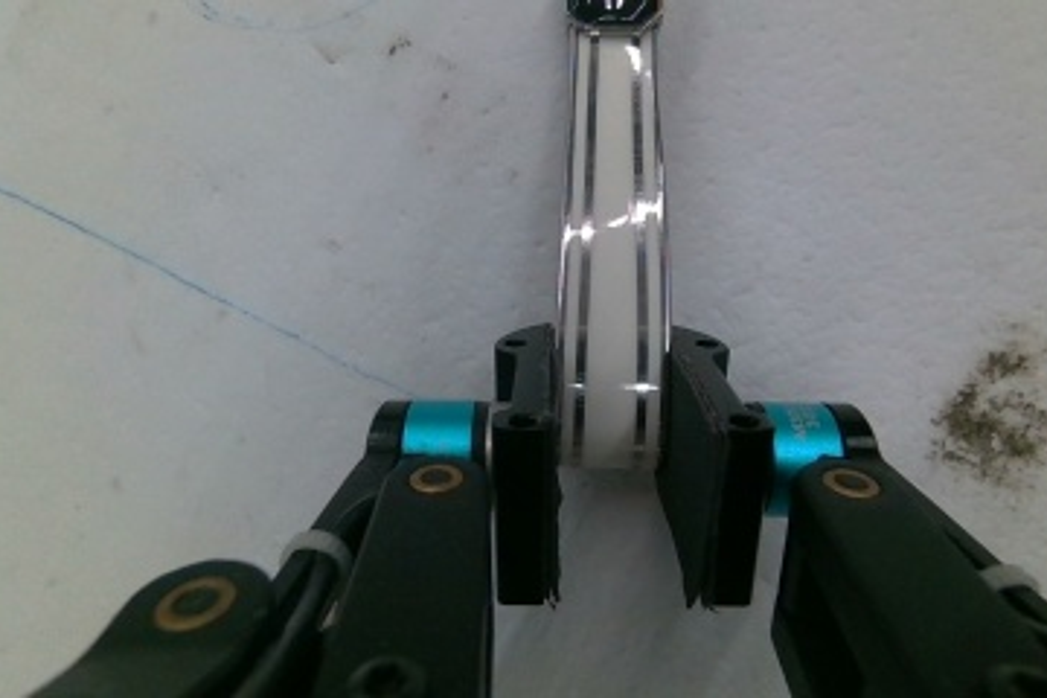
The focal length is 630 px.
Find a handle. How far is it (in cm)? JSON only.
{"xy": [612, 292], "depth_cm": 8.8}
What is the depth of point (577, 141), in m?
0.094
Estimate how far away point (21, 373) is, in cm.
13.6
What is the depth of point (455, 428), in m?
0.075
